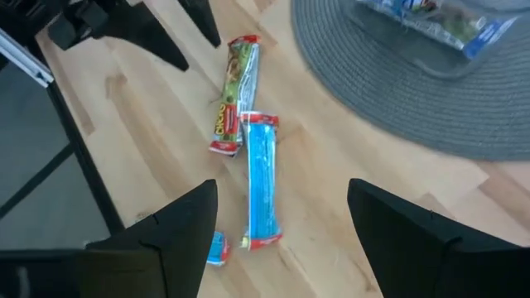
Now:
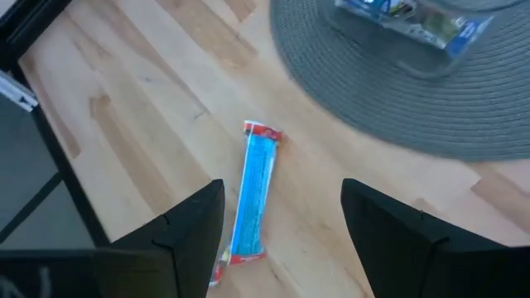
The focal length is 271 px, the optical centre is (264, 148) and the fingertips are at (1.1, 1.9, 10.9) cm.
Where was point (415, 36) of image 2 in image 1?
[434, 35]
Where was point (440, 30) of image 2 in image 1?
[460, 31]
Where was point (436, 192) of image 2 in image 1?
[444, 189]
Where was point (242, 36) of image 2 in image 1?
[261, 26]
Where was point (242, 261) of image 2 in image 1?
[261, 244]
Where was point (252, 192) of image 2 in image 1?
[261, 176]
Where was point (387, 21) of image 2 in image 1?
[408, 19]
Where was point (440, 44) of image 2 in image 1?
[459, 45]
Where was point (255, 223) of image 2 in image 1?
[268, 206]
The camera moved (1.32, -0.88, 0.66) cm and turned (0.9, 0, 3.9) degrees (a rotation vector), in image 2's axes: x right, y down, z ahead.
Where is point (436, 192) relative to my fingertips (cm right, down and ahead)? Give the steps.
Match in image 1: (444, 189)
Lens distortion: small
Without the rotation = (444, 189) rotated by (-0.9, 0, -3.9) degrees = (447, 181)
Parallax in x = 447 - 436 = 11 px
Pixels from centre = 447 - 264 = 183 px
Depth = (focal length × move right - pixels from centre × move ahead) / parallax = (271 × 1.32 - 183 × 0.66) / 11 = (357.72 - 120.78) / 11 = 236.94 / 11 = 21.5 cm
Right of the camera ≈ 13.8 cm
Down from the camera ≈ 3.5 cm
Offset = (right, down, depth) - fingertips = (13.8, 3.5, 21.5) - (1.1, 1.9, 10.9) = (12.7, 1.6, 10.6) cm
If I closed now, would that point be between the fingertips? no
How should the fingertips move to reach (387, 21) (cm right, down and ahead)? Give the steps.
Match in image 1: (408, 19)
Lens distortion: small
Without the rotation = (408, 19) rotated by (-0.9, 0, -3.9) degrees = (398, 15)
Parallax in x = 398 - 387 = 11 px
Pixels from centre = 398 - 264 = 134 px
Depth = (focal length × move right - pixels from centre × move ahead) / parallax = (271 × 1.32 - 134 × 0.66) / 11 = (357.72 - 88.44) / 11 = 269.28 / 11 = 24.5 cm
Right of the camera ≈ 11.3 cm
Down from the camera ≈ -11.6 cm
Offset = (right, down, depth) - fingertips = (11.3, -11.6, 24.5) - (1.1, 1.9, 10.9) = (10.2, -13.5, 13.6) cm
If I closed now, would that point be between the fingertips? no
